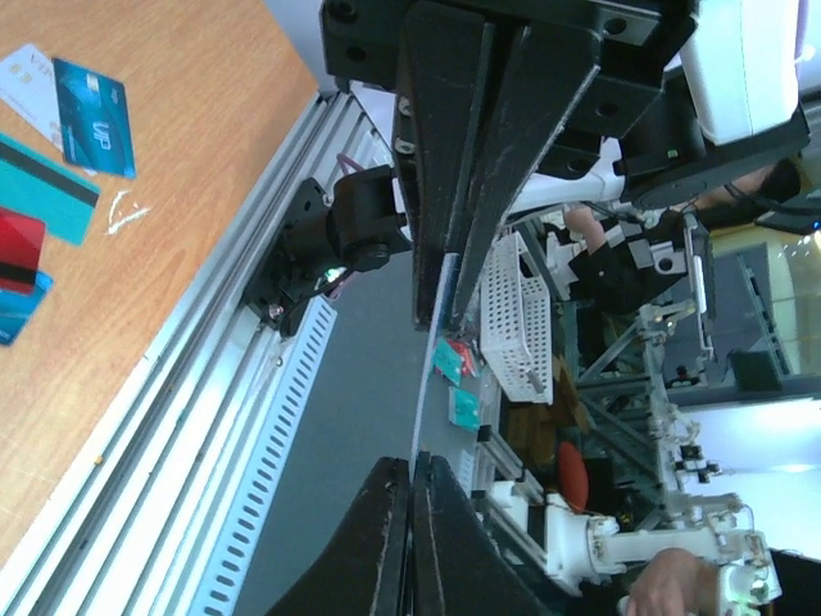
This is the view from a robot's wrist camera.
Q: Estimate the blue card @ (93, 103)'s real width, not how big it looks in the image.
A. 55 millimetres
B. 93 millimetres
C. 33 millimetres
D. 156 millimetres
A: A.
